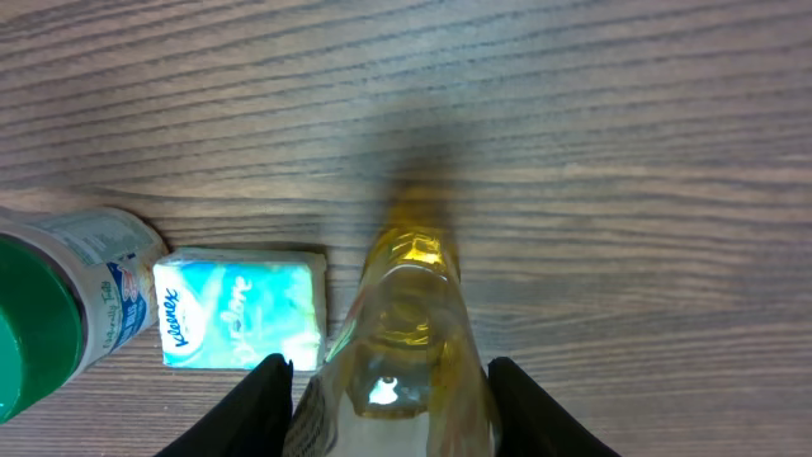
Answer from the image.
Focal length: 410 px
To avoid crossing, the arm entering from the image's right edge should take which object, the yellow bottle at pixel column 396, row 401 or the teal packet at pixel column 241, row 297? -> The yellow bottle.
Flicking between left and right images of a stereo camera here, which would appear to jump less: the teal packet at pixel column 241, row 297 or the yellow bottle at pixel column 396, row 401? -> The teal packet.
